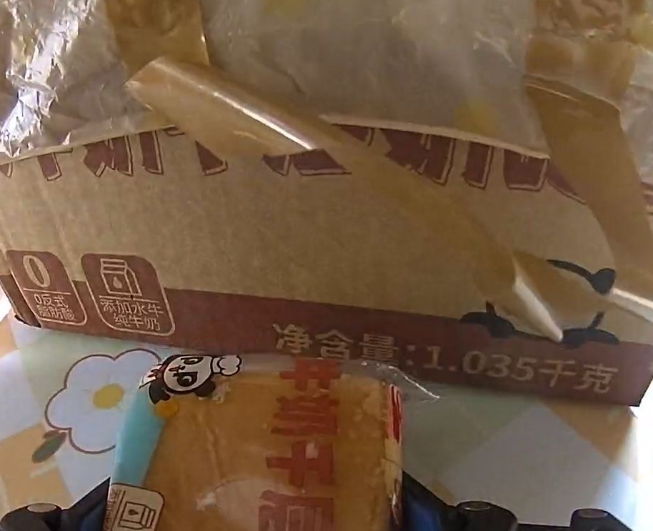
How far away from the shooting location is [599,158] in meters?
0.127

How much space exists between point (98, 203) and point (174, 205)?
0.031 m

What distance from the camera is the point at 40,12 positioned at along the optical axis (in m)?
0.132

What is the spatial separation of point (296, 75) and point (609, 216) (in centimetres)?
9.5

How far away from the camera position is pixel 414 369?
0.629 feet

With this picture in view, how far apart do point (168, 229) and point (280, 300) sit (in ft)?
0.151

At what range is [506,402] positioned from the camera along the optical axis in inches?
7.41

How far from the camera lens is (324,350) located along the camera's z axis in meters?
0.197

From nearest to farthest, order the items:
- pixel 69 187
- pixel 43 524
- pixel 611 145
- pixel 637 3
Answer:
pixel 43 524 < pixel 637 3 < pixel 611 145 < pixel 69 187

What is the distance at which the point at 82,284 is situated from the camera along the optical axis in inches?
8.02

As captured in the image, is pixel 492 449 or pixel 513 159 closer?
pixel 513 159

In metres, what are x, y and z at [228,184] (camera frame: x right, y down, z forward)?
(-0.029, -0.025, 0.161)

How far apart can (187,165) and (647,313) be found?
0.509ft

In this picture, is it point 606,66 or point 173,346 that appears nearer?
point 606,66

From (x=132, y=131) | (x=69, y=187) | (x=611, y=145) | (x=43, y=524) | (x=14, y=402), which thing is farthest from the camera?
(x=14, y=402)

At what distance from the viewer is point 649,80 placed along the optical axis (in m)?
0.112

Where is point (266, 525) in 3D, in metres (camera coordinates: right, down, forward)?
(-0.012, 0.053, 0.099)

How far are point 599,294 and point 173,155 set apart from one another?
0.140m

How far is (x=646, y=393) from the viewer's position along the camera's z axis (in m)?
0.189

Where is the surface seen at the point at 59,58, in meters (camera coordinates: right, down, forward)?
(-0.078, -0.067, 0.140)

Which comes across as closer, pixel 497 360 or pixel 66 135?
pixel 66 135

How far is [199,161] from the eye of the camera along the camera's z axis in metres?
0.158
